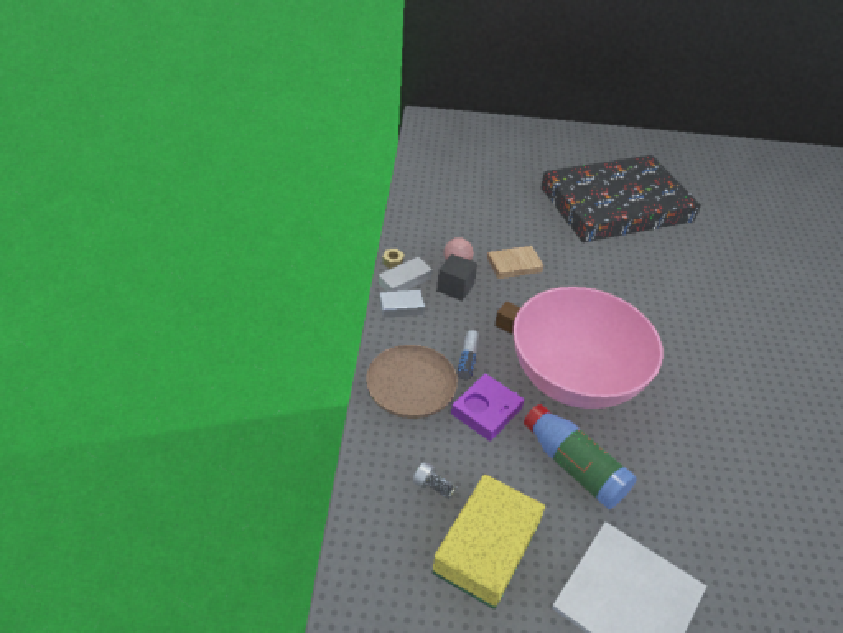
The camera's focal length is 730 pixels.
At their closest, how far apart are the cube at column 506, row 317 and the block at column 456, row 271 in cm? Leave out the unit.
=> 6
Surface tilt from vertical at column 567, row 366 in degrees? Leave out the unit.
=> 90
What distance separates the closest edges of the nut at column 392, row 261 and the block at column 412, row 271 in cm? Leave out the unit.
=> 1
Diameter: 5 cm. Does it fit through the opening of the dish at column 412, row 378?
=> Yes.
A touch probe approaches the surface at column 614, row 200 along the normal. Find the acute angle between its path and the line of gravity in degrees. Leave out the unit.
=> 0
